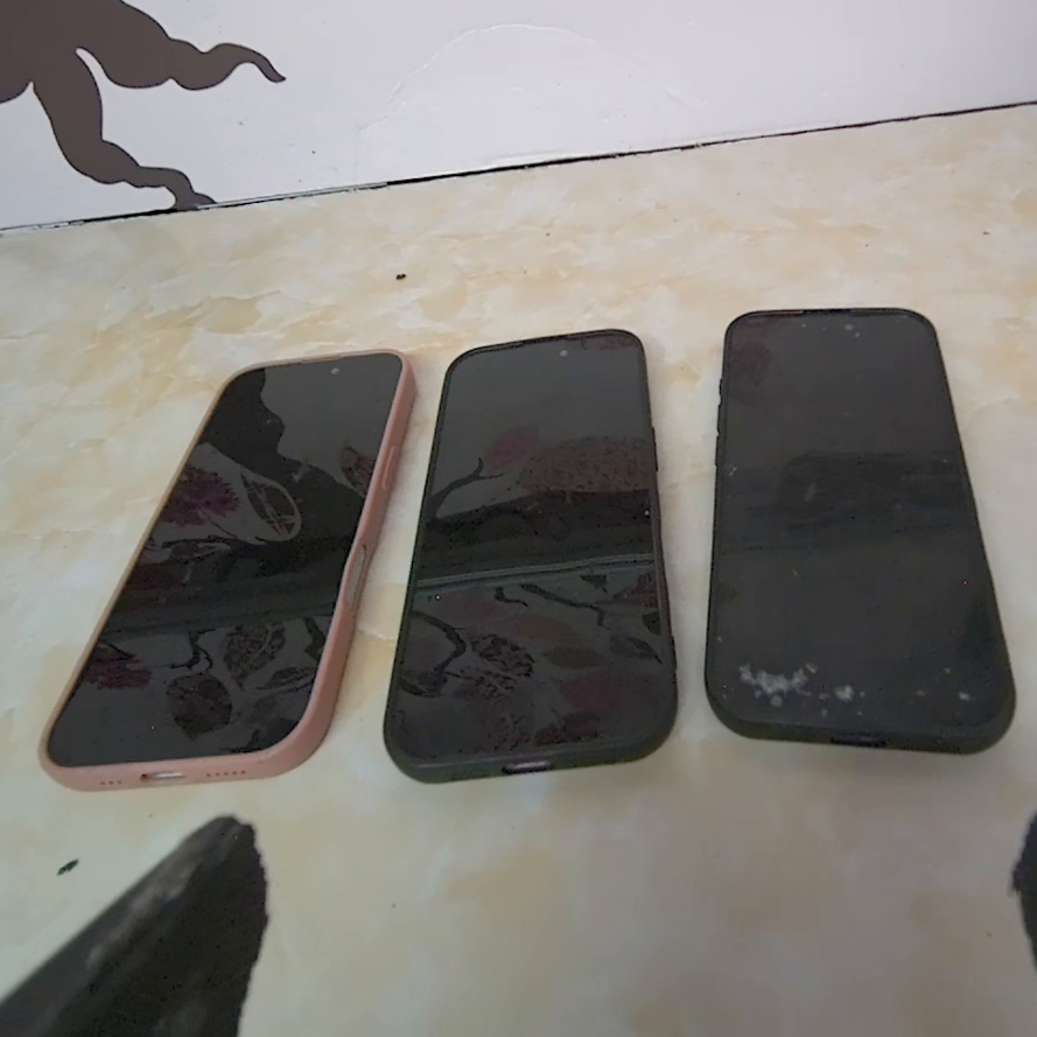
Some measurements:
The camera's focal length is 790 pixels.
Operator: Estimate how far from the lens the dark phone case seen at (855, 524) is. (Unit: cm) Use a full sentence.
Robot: The dark phone case seen at (855, 524) appears at a camera distance of 22.4 centimeters.
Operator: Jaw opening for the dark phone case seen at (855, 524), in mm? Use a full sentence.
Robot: The span of the dark phone case seen at (855, 524) from edge to edge is 74 millimeters.
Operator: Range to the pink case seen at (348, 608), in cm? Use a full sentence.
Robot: The range from the camera to the pink case seen at (348, 608) is 22.3 centimeters.
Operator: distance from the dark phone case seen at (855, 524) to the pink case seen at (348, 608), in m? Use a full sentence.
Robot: The dark phone case seen at (855, 524) and the pink case seen at (348, 608) are 0.146 meters apart.
